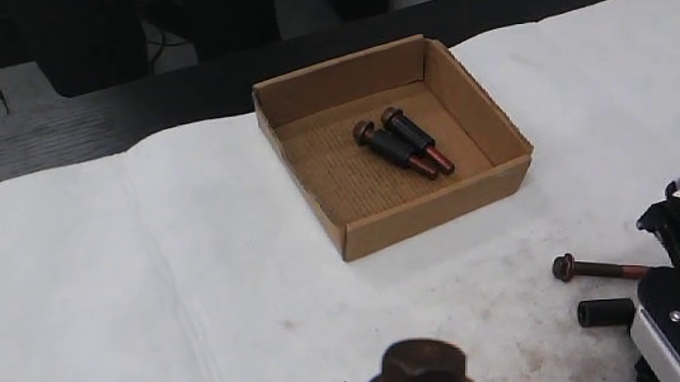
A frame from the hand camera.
<question>will need to grip the cardboard box, how wide is it
Give it in cm.</question>
<answer>Probably around 16.2cm.</answer>
<question>Report the point-to-point distance between the copper-coloured steel bolt near (397, 121) and the cardboard box near (312, 140). Give it in cm.</question>
<answer>Around 6.9cm, point to point.</answer>
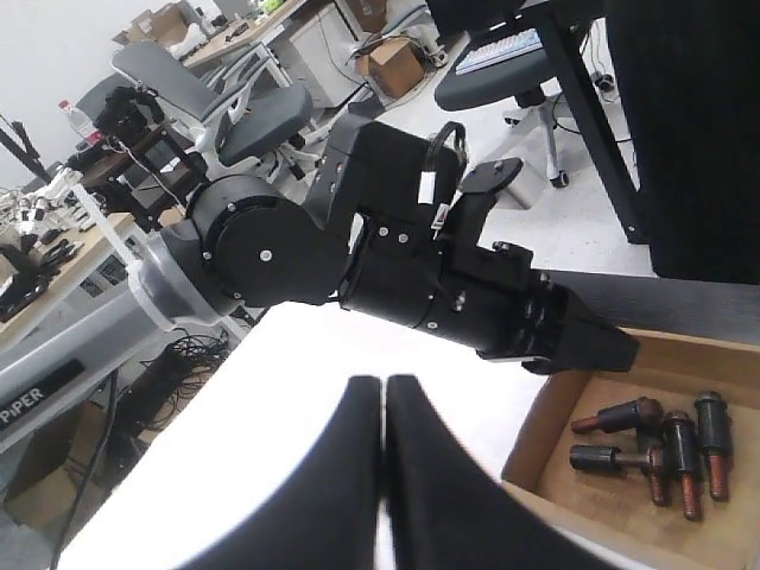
<question>will need to grip the bolt near (710, 406), how wide is it
Give it in cm.</question>
<answer>Probably around 2.0cm.</answer>
<question>Report the point-to-point distance between the cardboard box near (392, 64) and the bolt near (710, 406). Give it in cm.</question>
<answer>Around 317.3cm, point to point.</answer>
